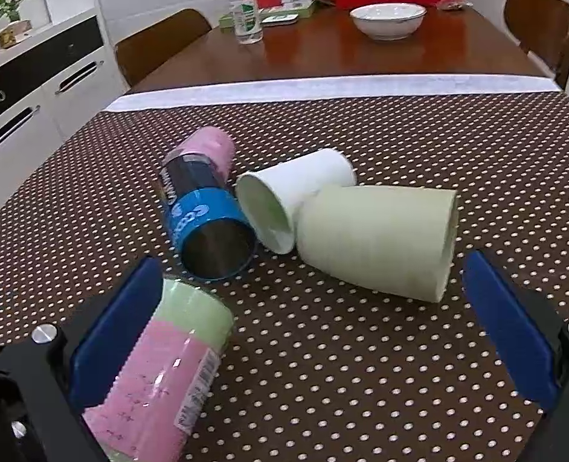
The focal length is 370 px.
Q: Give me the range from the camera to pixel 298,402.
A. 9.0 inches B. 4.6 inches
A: A
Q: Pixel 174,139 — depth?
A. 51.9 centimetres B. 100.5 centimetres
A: A
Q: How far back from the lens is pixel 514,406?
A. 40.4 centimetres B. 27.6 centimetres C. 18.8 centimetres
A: C
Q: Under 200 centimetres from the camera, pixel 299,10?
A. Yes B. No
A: A
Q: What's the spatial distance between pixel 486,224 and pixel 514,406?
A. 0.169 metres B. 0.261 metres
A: A
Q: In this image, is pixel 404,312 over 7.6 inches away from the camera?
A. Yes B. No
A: A
